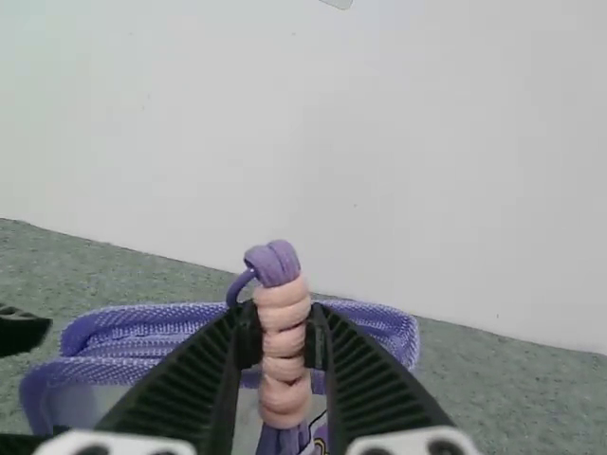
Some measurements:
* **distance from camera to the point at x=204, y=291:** 0.505m.
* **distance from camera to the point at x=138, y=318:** 0.139m.
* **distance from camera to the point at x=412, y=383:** 0.091m.
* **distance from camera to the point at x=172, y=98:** 0.477m.
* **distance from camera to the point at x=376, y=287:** 0.575m.
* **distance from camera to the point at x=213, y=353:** 0.100m.
